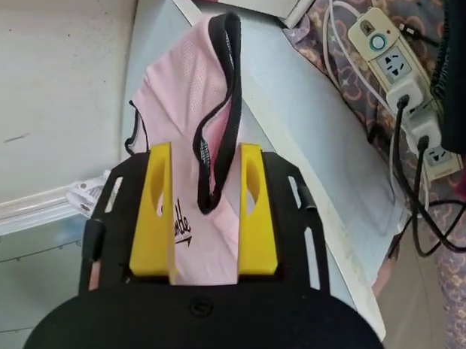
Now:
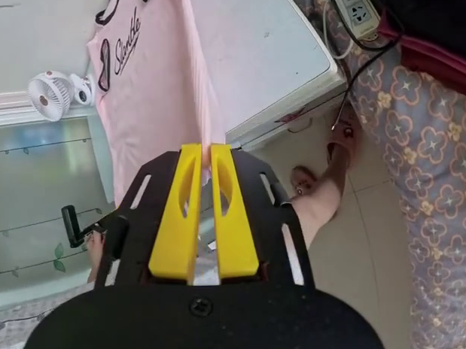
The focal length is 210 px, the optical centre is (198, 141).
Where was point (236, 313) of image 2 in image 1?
on the gripper
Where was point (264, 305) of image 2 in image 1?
on the gripper
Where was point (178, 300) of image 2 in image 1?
on the gripper
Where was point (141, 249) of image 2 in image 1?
on the gripper
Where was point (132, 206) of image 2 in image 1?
on the gripper
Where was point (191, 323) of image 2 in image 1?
on the gripper
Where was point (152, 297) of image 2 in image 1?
on the gripper
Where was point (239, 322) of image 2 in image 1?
on the gripper
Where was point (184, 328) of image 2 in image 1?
on the gripper
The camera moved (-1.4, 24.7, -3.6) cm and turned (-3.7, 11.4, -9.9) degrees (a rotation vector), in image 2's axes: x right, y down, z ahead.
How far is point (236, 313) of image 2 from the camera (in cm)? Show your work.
Match in image 1: it moves with the camera, so can't triangulate
Depth ≈ 4.2 cm
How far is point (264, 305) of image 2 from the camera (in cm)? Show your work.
Match in image 1: it moves with the camera, so can't triangulate
Depth ≈ 4.3 cm
